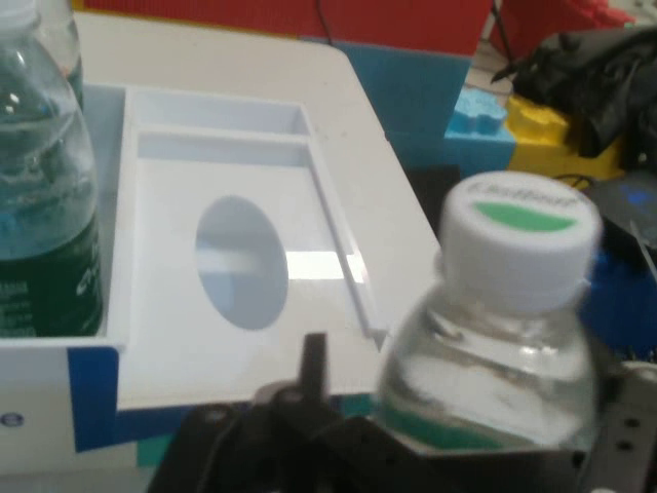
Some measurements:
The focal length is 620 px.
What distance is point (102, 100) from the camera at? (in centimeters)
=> 35.9
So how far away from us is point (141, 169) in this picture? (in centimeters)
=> 30.8
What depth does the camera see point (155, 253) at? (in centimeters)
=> 26.4
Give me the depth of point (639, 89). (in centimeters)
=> 116.6
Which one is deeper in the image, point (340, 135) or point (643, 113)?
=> point (643, 113)
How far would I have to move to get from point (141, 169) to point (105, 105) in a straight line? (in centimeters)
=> 7.8
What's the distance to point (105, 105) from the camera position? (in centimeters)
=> 36.1
